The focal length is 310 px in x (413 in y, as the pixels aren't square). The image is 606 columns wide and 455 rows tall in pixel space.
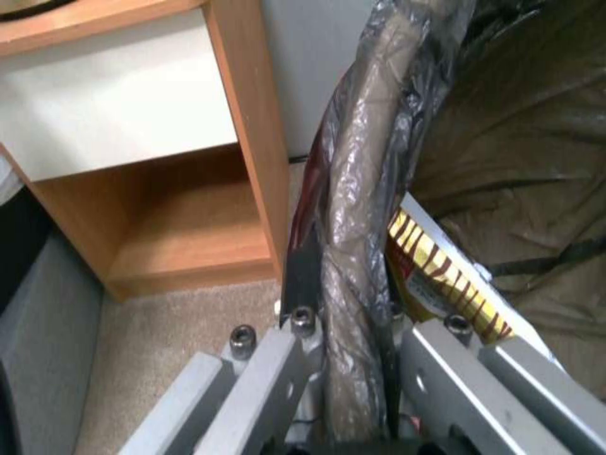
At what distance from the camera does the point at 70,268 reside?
61.0cm

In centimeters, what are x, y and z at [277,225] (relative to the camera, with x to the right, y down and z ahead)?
(-5.0, -0.6, 60.9)

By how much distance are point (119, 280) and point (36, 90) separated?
1.189ft

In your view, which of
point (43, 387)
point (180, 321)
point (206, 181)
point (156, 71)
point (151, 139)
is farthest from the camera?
point (206, 181)

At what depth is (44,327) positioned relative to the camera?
0.533m

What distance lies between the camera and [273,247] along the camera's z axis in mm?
574

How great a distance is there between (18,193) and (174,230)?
275 millimetres

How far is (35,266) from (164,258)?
21.8cm

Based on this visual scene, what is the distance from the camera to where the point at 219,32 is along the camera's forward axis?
1.184ft

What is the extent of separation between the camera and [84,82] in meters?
0.384

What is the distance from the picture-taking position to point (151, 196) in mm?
796

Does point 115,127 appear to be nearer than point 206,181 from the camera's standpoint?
Yes

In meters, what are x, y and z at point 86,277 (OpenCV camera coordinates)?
(-0.460, 0.076, 0.651)

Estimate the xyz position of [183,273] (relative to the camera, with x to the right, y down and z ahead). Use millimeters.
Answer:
(-258, 72, 669)

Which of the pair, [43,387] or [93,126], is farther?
[43,387]

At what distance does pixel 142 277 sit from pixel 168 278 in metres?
0.056

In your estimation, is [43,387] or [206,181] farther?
[206,181]

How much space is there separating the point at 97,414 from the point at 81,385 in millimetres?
53

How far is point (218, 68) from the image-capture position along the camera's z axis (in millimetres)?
381

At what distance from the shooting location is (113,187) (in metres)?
0.708

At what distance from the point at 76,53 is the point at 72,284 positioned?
0.391 m

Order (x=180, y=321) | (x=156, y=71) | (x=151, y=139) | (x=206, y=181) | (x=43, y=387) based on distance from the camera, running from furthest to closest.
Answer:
(x=206, y=181)
(x=180, y=321)
(x=43, y=387)
(x=151, y=139)
(x=156, y=71)

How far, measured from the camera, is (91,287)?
0.664 m
